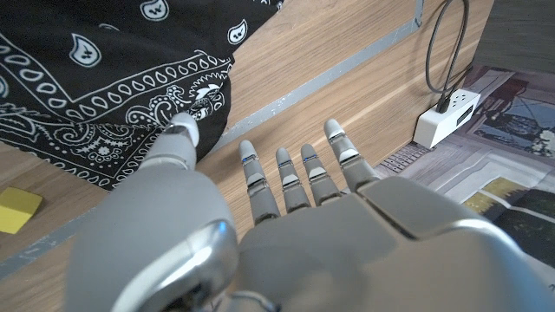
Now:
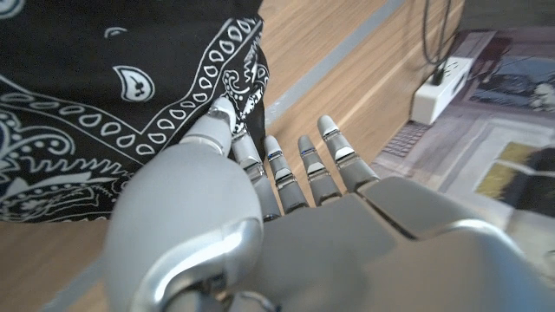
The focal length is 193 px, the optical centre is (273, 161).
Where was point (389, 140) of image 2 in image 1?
[388, 156]
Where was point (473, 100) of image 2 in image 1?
[478, 133]
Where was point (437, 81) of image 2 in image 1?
[441, 109]
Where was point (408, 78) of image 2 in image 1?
[414, 100]
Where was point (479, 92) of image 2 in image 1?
[485, 127]
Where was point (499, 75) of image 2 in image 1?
[507, 115]
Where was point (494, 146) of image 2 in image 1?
[483, 177]
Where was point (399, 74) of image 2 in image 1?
[404, 95]
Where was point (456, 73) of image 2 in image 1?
[462, 105]
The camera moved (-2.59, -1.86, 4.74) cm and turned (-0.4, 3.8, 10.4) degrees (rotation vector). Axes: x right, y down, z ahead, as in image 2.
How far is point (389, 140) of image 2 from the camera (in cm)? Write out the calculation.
In image 1: (388, 156)
Lens distortion: small
Corrected for the turn = (388, 156) rotated by (0.4, -3.8, -10.4) degrees = (369, 136)
Parallax in x = 369 − 389 = -20 px
Pixels from centre = 369 − 273 = 96 px
Depth = (focal length × move right − pixels from centre × move ahead) ÷ parallax = (193 × (-2.59) − 96 × 4.74) ÷ (-20) = (-499.87 − 455.04) ÷ (-20) = -954.91 ÷ (-20) = 47.7 cm
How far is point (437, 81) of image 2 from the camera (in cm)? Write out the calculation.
In image 1: (441, 109)
Lens distortion: small, but non-square pixels can throw off triangulation
Depth by eye ≈ 42.1 cm
